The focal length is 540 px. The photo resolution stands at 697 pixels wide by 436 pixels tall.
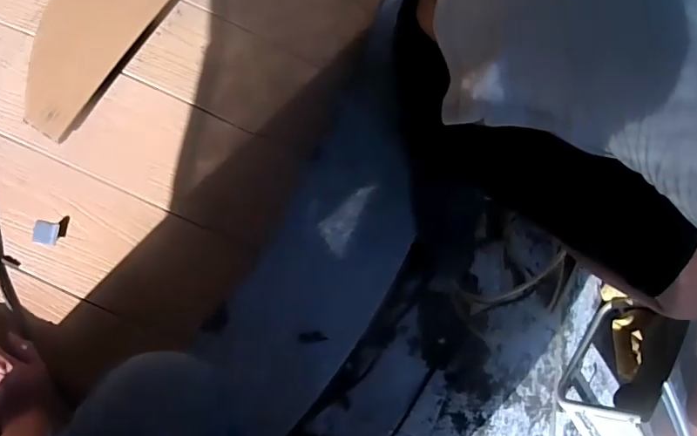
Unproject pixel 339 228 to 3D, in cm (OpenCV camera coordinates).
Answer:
(-1.3, 1.6, 79.8)

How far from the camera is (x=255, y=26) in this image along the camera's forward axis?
78.2 cm

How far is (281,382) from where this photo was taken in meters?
0.708

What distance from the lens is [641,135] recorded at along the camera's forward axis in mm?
504

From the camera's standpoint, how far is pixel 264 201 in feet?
2.458

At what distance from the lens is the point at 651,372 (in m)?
0.933

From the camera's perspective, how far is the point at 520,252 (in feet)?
3.479

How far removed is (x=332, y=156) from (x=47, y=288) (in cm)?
44.8

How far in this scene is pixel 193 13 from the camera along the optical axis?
74.4cm

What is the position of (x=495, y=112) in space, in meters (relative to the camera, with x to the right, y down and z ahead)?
(0.170, -0.117, 0.585)

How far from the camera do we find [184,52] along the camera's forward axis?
0.728 m

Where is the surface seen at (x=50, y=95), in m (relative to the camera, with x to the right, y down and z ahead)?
(-0.371, -0.168, 0.605)

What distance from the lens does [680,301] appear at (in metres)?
0.580
